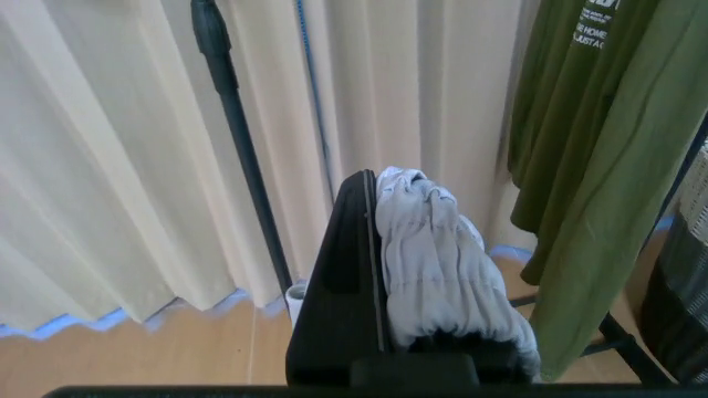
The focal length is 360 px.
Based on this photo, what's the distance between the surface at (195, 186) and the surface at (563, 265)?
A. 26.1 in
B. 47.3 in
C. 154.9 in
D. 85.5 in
A
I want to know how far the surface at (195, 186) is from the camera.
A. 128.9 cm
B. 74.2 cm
B
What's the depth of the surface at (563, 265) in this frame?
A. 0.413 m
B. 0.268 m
A
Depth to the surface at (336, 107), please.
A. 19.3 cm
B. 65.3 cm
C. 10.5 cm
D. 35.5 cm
B
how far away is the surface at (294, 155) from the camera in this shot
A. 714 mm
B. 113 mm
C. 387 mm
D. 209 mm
A
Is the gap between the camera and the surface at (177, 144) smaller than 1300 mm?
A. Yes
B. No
A
